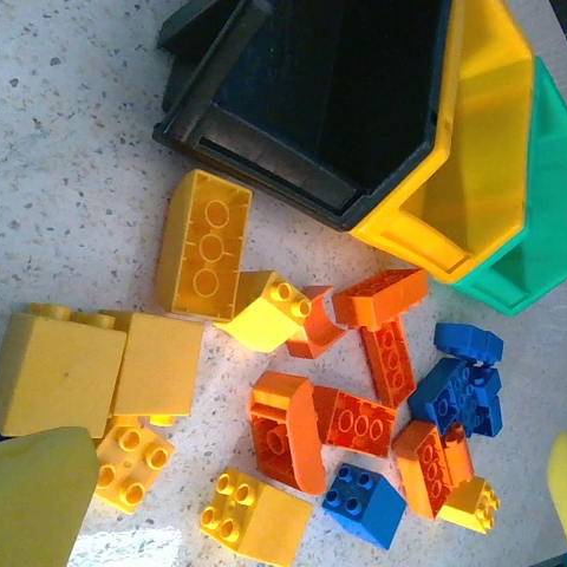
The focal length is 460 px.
Lateral shift needed to align the end effector with the yellow plastic brick at (258, 520)? Tell me briefly. Answer: About 2.8cm left.
To point the jaws dead-on at the blue brick at (363, 501), how much should they move horizontally and vertically in the end effector's frame? Tell me briefly. Answer: The offset is 2.6cm right and 16.7cm down.
in gripper-cam coordinates, is the yellow plastic brick at (258, 520) an up move or a down move? Tell me briefly. Answer: Move down in the image.
